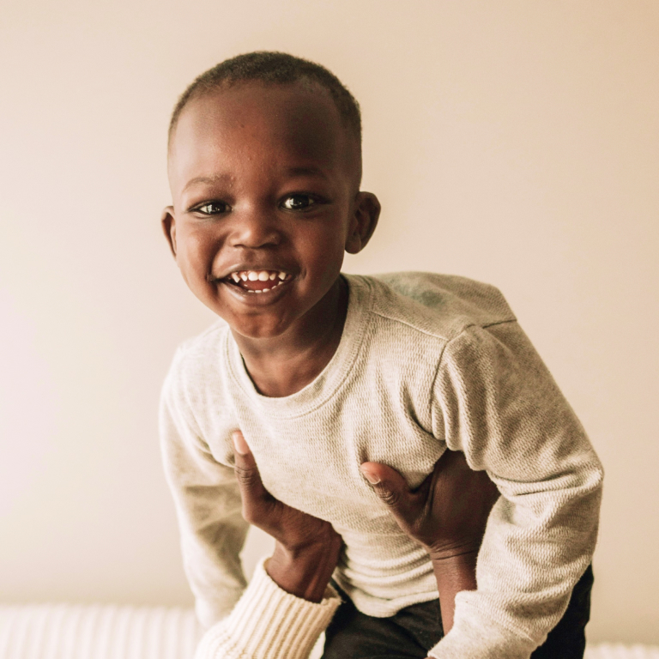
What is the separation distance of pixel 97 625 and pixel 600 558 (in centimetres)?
93

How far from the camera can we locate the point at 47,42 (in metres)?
1.02

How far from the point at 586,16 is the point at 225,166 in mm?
664

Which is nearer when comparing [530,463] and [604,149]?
[530,463]

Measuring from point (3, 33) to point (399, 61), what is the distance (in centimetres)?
58

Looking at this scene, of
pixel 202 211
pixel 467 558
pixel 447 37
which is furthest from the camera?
pixel 447 37

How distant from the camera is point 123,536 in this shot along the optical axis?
4.48 feet

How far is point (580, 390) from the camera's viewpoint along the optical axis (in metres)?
1.16

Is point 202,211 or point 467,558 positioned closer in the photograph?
point 202,211

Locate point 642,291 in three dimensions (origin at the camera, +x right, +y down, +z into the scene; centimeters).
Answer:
(49, -6, 108)

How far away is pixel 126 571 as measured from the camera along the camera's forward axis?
4.59ft

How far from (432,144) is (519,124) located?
0.42 feet

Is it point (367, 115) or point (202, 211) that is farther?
point (367, 115)

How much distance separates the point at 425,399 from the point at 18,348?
0.84 meters

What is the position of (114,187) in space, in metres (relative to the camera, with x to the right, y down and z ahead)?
(-0.33, -0.22, 1.08)

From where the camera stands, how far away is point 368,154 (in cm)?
105

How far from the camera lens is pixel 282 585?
840mm

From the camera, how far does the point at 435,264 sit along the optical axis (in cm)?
112

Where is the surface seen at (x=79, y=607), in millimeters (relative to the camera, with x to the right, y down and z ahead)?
(-470, 523, 1304)

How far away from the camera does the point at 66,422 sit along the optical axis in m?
1.26

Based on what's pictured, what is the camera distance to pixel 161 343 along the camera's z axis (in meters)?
1.19

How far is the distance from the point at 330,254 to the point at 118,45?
2.06 feet

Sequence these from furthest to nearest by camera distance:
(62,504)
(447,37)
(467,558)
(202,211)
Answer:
(62,504)
(447,37)
(467,558)
(202,211)
